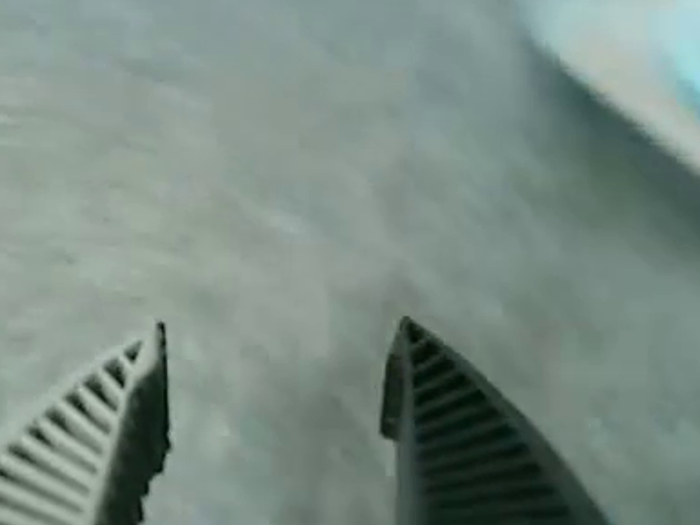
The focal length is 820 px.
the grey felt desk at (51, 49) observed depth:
229 mm
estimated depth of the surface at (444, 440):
97 mm
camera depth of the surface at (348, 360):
202 mm
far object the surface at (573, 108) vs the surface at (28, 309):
The surface at (573, 108)
